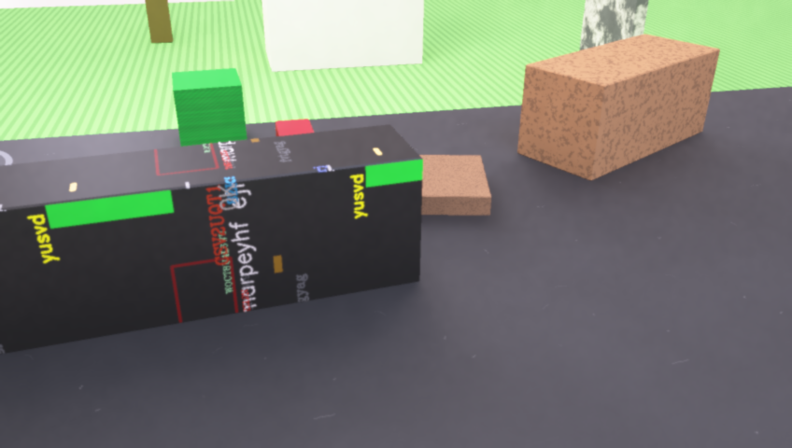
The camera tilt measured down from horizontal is 28 deg.
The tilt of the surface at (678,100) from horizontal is 90 deg.
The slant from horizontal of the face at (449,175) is 0 deg.
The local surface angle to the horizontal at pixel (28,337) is 90 deg.
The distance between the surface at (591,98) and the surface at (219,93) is 263 mm.
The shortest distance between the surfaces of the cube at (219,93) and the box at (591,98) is 204 mm.
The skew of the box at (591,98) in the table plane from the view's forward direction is 49 deg.
